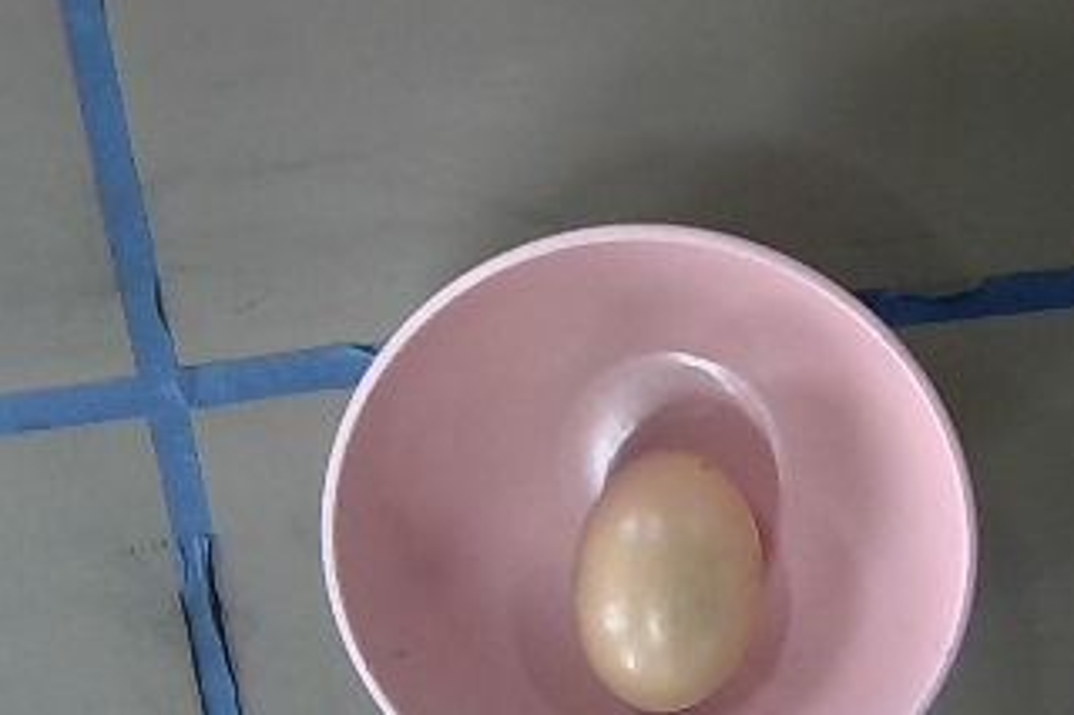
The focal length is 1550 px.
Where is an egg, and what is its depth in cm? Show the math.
Pixel: (669, 555)
Edges: (669, 451), (669, 709)
Size in the image = 709 - 451 = 258 px
Physical size ≈ 5.6 cm
Depth = focal length · physical size / size in the image = 1550 · 5.6 / 258 = 33.6 cm
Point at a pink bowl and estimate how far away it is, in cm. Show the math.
Pixel: (595, 347)
Edges: (364, 679), (934, 394)
Size in the image = √((934 - 364)² + (679 - 394)²) = 637 px
Physical size ≈ 13.2 cm
Depth = focal length · physical size / size in the image = 1550 · 13.2 / 637 = 32.1 cm
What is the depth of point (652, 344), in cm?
35.4
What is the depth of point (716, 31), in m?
0.35
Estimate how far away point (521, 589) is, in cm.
35.9
